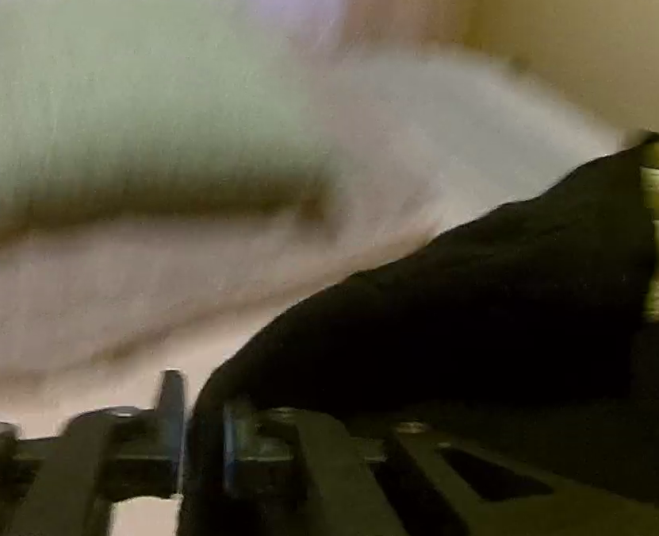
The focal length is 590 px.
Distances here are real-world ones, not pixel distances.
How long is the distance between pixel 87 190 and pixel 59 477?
0.48m

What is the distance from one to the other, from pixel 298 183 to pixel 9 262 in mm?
311

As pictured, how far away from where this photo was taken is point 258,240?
649mm

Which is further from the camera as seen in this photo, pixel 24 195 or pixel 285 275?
pixel 285 275

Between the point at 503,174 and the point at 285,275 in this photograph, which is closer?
the point at 285,275

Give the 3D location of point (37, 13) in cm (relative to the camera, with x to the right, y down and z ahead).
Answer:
(-30.9, -28.2, 55.1)

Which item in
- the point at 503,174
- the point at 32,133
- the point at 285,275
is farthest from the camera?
the point at 503,174

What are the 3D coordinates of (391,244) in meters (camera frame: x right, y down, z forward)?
(0.079, -0.030, 0.753)

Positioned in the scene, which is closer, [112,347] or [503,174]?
[112,347]

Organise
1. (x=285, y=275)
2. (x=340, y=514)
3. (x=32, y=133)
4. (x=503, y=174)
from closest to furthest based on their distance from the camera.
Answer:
(x=340, y=514), (x=32, y=133), (x=285, y=275), (x=503, y=174)

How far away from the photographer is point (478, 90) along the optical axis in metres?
1.21

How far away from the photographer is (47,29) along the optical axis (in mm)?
537

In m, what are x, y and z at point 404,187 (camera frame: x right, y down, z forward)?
(0.099, -0.104, 0.772)

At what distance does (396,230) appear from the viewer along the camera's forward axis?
757 millimetres

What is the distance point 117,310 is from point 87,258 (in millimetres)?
59

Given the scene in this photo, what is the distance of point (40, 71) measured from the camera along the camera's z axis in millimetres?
512

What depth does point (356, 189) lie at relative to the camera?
0.73 metres

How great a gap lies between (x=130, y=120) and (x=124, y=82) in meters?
0.04

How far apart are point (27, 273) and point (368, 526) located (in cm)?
52.0

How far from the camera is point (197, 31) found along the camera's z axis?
58.2cm

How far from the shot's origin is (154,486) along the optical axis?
0.09 metres

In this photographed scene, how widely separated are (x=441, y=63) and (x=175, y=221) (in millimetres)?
927

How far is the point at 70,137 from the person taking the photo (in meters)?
0.49
